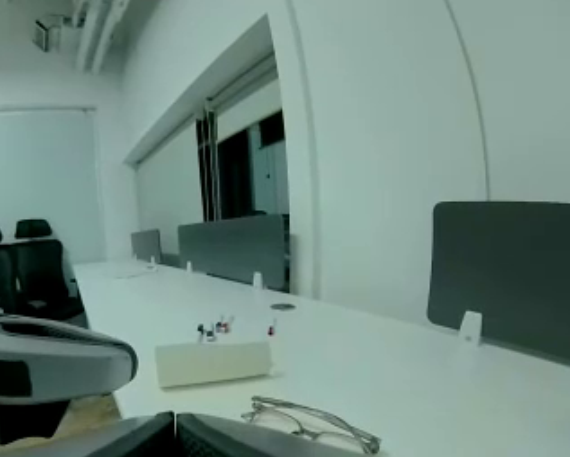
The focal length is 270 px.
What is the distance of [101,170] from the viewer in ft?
7.788

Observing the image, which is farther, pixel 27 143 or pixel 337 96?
pixel 27 143

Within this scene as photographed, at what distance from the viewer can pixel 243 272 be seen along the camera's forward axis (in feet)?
3.490

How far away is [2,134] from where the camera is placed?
5.433 feet

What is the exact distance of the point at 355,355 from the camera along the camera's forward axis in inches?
18.48

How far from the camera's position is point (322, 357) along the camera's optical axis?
45.8 centimetres

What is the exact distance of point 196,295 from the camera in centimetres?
85.4

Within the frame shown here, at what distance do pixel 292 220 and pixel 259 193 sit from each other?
61.0 centimetres

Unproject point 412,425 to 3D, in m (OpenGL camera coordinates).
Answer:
(0.168, -0.214, -0.281)

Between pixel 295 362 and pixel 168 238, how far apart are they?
196.4 centimetres

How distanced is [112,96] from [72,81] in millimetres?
462

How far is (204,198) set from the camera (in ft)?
5.758

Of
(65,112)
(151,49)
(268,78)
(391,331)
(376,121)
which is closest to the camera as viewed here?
(391,331)

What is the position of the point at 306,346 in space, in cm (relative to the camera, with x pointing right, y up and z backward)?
(5.0, -21.7, -50.2)

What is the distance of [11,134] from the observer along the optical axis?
1724 millimetres

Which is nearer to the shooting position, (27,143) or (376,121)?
(376,121)

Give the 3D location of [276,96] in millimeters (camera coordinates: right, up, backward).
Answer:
(-14, 631, -1319)

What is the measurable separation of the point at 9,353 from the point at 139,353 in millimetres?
401

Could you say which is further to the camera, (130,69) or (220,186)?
(130,69)

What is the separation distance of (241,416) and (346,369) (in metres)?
0.201

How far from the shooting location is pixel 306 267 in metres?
0.941

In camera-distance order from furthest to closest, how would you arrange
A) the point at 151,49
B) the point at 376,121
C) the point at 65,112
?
the point at 65,112 → the point at 151,49 → the point at 376,121

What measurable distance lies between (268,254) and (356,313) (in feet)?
1.203
